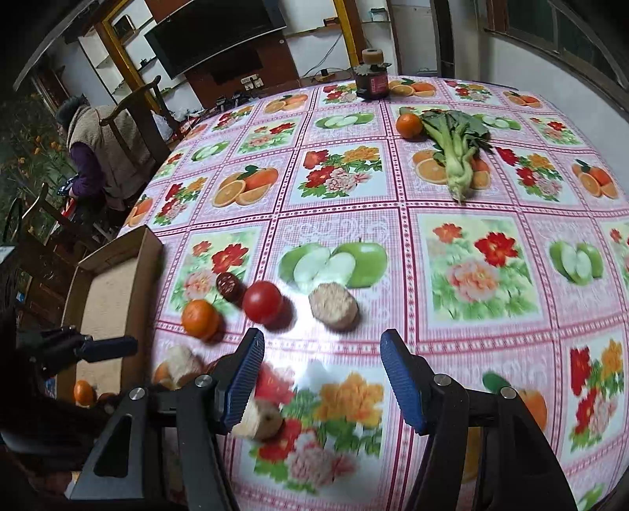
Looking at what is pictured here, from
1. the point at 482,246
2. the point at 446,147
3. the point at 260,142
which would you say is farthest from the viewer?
the point at 260,142

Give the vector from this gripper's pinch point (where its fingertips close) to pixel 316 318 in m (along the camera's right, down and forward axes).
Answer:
(-0.004, -0.005, 0.027)

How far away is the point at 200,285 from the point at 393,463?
8.78 inches

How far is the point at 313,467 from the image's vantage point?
0.12 meters

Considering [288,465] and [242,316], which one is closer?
[288,465]

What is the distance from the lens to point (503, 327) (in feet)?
0.43

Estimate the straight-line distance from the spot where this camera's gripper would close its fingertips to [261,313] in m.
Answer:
0.06

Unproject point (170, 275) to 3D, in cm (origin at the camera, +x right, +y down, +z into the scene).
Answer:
(-17.1, 0.6, 23.9)

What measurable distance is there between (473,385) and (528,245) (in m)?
0.13

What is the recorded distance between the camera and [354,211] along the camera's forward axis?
0.700 ft

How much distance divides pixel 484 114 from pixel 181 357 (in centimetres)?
49.8

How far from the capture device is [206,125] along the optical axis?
1.471 feet

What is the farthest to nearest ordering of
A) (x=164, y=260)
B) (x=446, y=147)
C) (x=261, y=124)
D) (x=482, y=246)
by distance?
(x=261, y=124)
(x=164, y=260)
(x=446, y=147)
(x=482, y=246)

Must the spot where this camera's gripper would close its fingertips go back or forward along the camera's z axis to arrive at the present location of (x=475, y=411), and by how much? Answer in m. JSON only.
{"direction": "back", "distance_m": 0.071}

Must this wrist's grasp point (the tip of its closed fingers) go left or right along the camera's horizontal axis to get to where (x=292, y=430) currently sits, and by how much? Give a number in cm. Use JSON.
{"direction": "left", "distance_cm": 2.0}

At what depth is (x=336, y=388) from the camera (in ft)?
0.48

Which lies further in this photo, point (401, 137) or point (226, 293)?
point (401, 137)

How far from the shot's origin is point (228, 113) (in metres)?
0.45

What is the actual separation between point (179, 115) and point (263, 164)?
261.0 cm

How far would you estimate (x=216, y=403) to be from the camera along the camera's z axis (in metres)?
0.07

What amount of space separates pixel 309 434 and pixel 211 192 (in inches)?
11.89

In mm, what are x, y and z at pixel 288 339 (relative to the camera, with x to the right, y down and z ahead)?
(-23, 50, 171)

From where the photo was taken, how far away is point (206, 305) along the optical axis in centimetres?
18.1

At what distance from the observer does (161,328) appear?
20.7 centimetres

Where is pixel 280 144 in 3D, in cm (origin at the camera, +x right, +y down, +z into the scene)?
(-5.7, -18.1, 31.1)

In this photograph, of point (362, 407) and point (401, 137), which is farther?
point (401, 137)

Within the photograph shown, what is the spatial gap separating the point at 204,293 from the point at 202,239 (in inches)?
2.88
